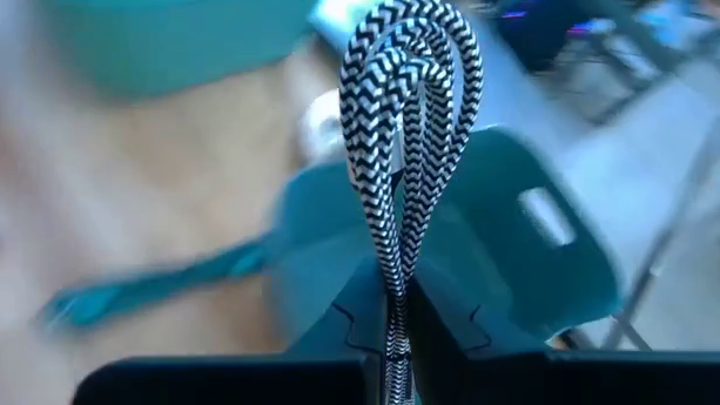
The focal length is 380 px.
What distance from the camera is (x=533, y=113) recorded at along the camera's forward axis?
2.365 metres

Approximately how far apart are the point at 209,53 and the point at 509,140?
28.9 cm

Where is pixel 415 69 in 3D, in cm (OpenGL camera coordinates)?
(1.0, 2.5, -7.2)

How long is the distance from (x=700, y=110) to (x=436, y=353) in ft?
16.287

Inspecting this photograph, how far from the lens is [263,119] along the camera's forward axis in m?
0.405

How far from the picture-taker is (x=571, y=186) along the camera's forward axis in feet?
7.070

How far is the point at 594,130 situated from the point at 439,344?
305.9 cm

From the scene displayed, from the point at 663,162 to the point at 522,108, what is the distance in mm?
1413

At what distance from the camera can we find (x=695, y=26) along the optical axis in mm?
2304

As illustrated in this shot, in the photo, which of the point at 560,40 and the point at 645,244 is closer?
the point at 645,244

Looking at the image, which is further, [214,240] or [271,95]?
[271,95]

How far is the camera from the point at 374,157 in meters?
0.072

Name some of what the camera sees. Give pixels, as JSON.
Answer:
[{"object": "black-and-white braided cable", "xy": [405, 100]}]

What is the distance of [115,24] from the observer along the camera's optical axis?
0.262 m

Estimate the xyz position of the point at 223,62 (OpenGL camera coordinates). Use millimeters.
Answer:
(-136, 140, -380)

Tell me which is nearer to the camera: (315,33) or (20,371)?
(20,371)

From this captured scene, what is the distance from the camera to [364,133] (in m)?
0.070

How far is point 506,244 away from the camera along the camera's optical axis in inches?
15.64
